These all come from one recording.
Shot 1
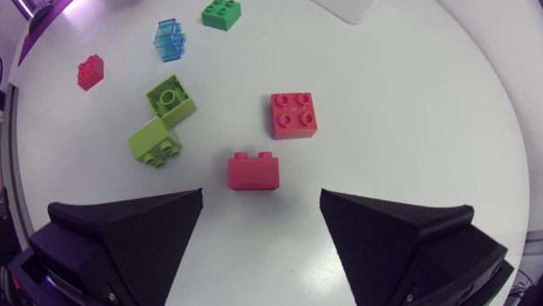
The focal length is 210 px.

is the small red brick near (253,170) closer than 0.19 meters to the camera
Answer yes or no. Yes
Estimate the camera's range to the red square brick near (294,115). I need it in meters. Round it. 0.15 meters
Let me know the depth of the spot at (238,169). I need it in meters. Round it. 0.13 meters
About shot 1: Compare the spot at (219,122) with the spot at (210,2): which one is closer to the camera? The spot at (219,122)
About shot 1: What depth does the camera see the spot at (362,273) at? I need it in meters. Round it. 0.07 meters
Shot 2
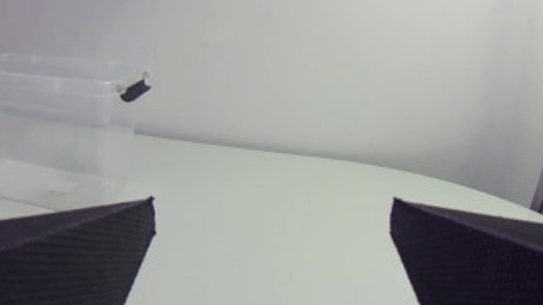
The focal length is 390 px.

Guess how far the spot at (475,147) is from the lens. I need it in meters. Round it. 0.82 meters
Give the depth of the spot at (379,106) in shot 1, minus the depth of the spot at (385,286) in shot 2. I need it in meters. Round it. -0.22 meters
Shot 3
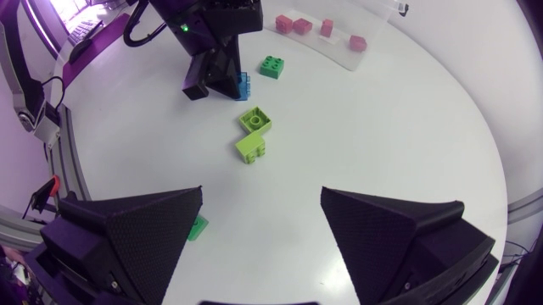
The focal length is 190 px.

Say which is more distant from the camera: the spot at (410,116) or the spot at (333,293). The spot at (410,116)
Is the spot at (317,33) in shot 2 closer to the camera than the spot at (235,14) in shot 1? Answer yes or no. No
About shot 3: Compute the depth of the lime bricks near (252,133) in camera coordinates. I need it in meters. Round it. 0.24 meters
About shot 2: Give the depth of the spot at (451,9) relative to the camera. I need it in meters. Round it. 0.72 meters
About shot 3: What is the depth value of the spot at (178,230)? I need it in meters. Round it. 0.08 meters
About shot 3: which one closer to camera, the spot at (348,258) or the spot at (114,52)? The spot at (348,258)
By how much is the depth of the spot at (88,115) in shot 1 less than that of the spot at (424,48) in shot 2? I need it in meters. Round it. 0.59 meters
